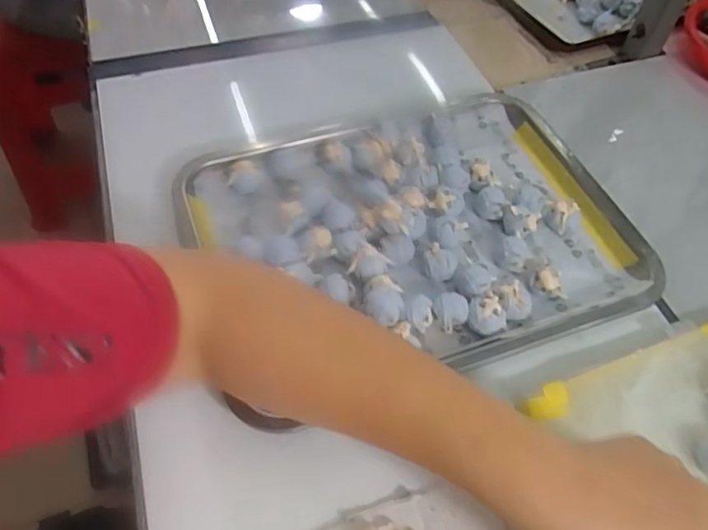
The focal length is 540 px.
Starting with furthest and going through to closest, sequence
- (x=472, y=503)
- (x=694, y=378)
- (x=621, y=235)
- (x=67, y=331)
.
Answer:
(x=621, y=235)
(x=694, y=378)
(x=472, y=503)
(x=67, y=331)

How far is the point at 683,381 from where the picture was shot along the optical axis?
394mm

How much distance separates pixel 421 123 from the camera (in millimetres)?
537

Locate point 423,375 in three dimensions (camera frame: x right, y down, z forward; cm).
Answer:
(3.3, 5.3, 25.9)

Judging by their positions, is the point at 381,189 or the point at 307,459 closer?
the point at 307,459

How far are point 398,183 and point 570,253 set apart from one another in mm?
157

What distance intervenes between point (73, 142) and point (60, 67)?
25.1 cm

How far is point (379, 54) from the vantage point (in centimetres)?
64.4

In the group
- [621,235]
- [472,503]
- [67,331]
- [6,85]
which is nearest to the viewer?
[67,331]

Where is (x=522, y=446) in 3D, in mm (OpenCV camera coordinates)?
(77, 83, 248)

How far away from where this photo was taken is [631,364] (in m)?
0.396

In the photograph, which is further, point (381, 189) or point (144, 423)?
point (381, 189)

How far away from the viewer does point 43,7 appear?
41.85 inches

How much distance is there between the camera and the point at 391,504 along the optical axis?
1.109ft

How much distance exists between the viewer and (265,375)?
0.275 m

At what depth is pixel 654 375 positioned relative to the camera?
0.394 m

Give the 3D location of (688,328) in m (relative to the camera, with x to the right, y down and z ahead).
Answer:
(0.254, 0.048, 0.412)

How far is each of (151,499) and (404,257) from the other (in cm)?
24.7

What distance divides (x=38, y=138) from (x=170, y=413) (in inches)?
50.67

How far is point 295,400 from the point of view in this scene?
0.276 m

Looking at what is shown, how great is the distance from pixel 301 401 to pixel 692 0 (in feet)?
2.341

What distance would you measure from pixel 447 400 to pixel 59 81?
50.51 inches

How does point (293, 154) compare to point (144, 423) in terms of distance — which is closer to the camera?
point (144, 423)
